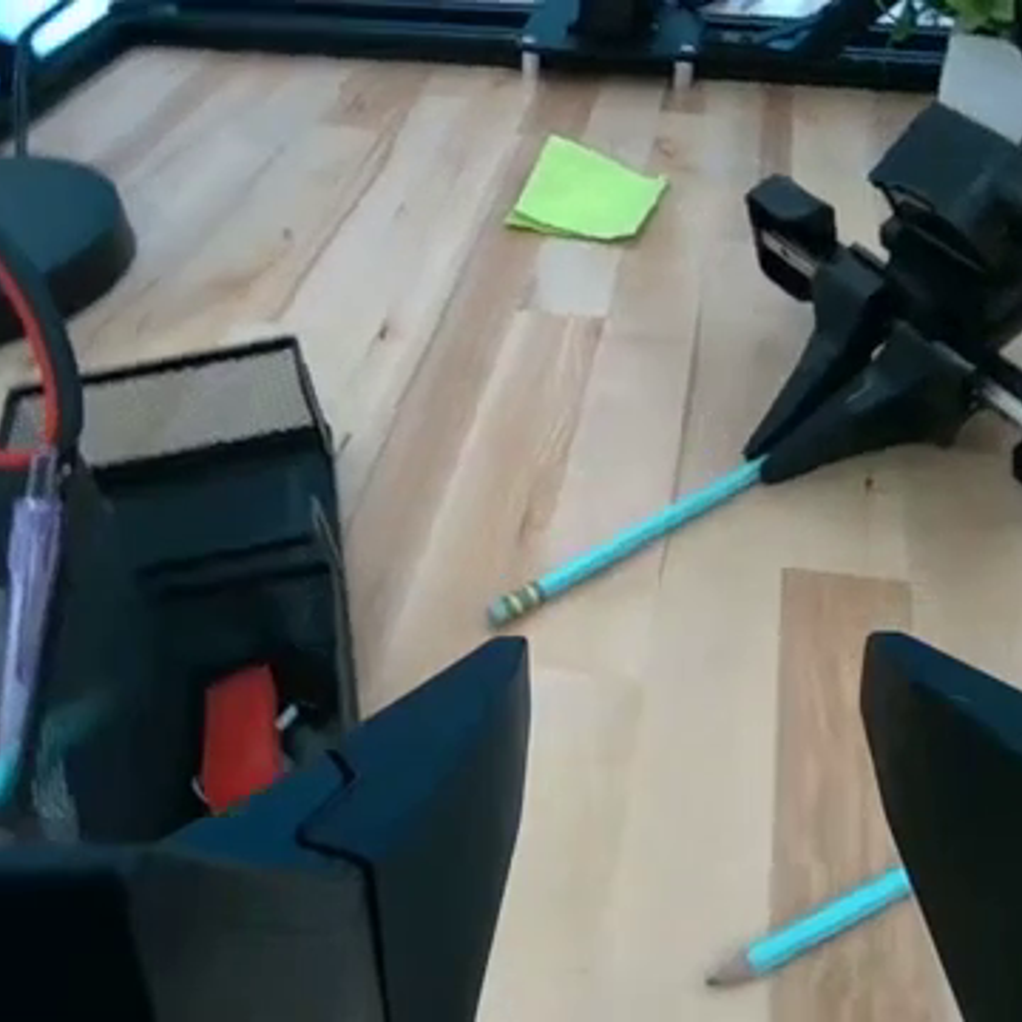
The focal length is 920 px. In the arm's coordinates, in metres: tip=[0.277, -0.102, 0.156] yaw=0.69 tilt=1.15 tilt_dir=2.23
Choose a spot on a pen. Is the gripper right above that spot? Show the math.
Pen: at (21, 603)
Going straight down, the gripper lands: below the image
Error right in the image ≈ -0.142 m
Error up in the image ≈ 0.069 m
Image right, in the arm's axes = (cos(yaw), sin(yaw)) = (cos(0.69), sin(0.69)) = (0.771, 0.637)
Image up, in the arm's axes = (-sin(yaw), cos(yaw)) = (-0.637, 0.771)
Move = error right * image right + error up * image up = -0.142 * (0.771, 0.637) + 0.069 * (-0.637, 0.771) = (-0.153, -0.037) m
Goal = tip + move = (0.277, -0.102) + (-0.153, -0.037) = (0.124, -0.139) m
Length of the move = sqrt((-0.153)^2 + (-0.037)^2) = 0.157 m
Lined up (within 0.02 m)? 0.157 >= 0.02, so no
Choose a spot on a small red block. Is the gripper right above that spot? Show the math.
Small red block: at (237, 728)
Going straight down, the gripper lands: below the image
Error right in the image ≈ -0.115 m
Error up in the image ≈ 0.086 m
Image right, in the arm's axes = (cos(yaw), sin(yaw)) = (cos(0.69), sin(0.69)) = (0.771, 0.637)
Image up, in the arm's axes = (-sin(yaw), cos(yaw)) = (-0.637, 0.771)
Move = error right * image right + error up * image up = -0.115 * (0.771, 0.637) + 0.086 * (-0.637, 0.771) = (-0.143, -0.007) m
Goal = tip + move = (0.277, -0.102) + (-0.143, -0.007) = (0.134, -0.109) m
Length of the move = sqrt((-0.143)^2 + (-0.007)^2) = 0.143 m
Lined up (within 0.02 m)? 0.143 >= 0.02, so no
